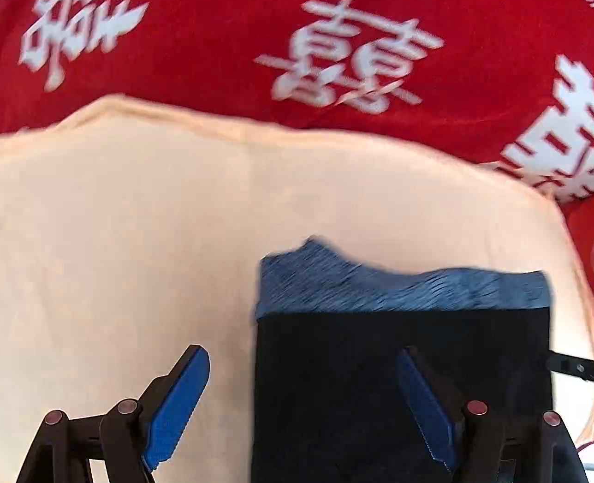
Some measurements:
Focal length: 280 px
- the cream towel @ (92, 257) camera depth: 0.216 m
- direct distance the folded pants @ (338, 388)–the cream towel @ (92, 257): 0.237 m
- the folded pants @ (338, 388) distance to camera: 0.148 m
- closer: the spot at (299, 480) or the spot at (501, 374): The spot at (299, 480)
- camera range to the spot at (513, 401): 0.148 m
